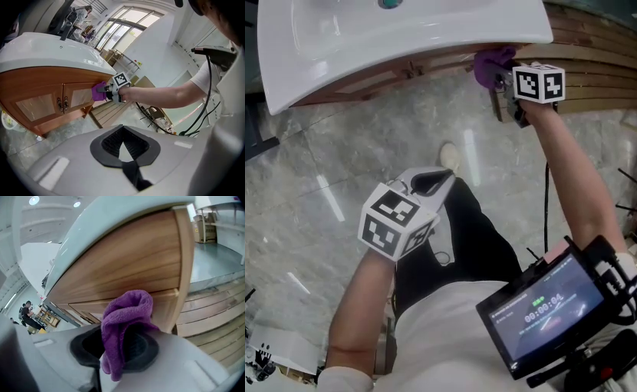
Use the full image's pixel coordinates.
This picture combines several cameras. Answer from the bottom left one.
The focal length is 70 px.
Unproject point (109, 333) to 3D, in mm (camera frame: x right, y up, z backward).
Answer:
(-14, -48, -74)

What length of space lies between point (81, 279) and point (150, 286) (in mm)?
95

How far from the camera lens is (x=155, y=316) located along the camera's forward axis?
11.7 centimetres

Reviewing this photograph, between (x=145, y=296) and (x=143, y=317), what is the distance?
0.023 m

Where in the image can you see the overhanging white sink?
[120, 207]

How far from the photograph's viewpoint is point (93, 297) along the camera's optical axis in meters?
0.117

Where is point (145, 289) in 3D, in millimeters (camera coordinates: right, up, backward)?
(27, 5, -77)

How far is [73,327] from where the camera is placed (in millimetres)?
1093

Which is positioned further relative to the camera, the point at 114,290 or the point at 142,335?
the point at 114,290

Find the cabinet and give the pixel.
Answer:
(129, 259)

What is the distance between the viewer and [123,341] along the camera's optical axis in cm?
7.8

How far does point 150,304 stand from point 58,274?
15.9 cm

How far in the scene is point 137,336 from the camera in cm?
6.9

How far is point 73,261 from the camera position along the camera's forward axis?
65 millimetres

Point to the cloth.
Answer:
(124, 322)

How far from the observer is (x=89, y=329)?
72 millimetres

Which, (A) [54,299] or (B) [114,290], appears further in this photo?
(A) [54,299]

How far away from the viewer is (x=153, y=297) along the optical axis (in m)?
0.091

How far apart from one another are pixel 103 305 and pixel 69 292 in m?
0.094

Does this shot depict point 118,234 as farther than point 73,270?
No
